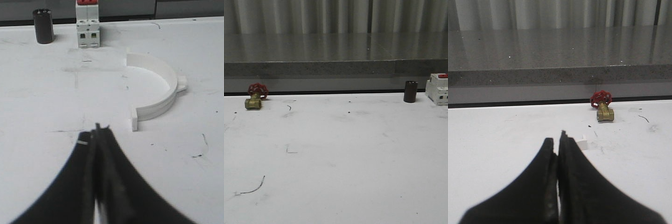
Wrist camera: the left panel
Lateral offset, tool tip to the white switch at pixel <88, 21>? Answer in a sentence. The left-right offset of the white switch at pixel <88, 21> with respect to the end effector is 1.1 cm left.
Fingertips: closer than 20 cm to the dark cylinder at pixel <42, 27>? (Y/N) N
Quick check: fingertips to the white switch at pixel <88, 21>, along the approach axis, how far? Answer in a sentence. To be level with the white switch at pixel <88, 21>, the gripper must still advance 36.8 cm.
